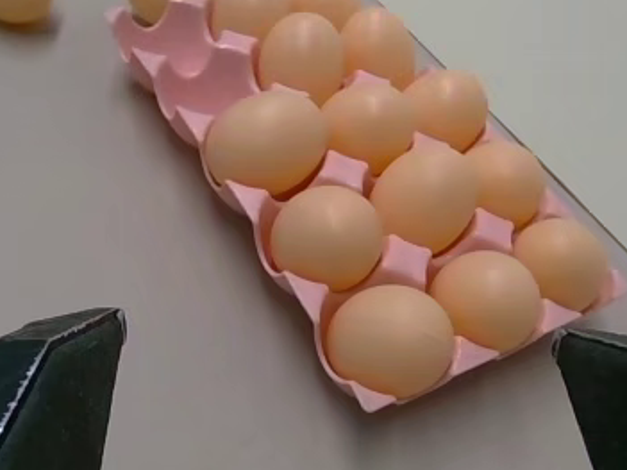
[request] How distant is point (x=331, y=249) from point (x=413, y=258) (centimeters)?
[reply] 3.5cm
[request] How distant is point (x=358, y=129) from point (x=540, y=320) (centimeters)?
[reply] 10.3cm
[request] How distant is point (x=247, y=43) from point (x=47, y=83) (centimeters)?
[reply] 9.5cm
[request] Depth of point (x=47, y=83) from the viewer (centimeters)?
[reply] 33.1cm
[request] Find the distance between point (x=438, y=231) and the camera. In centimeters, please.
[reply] 27.1cm
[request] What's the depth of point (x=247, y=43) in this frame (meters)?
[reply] 0.331m
